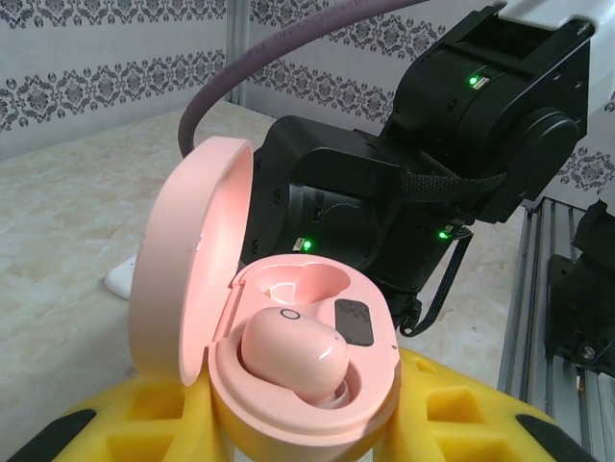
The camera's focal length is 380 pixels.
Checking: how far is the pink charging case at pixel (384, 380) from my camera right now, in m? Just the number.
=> 0.072
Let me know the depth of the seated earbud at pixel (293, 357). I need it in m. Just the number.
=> 0.067
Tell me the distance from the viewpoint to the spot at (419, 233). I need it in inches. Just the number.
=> 7.9
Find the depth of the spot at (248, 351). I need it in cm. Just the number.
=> 7.0
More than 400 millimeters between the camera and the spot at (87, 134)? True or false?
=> True.
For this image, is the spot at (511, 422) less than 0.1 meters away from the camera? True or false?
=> True.
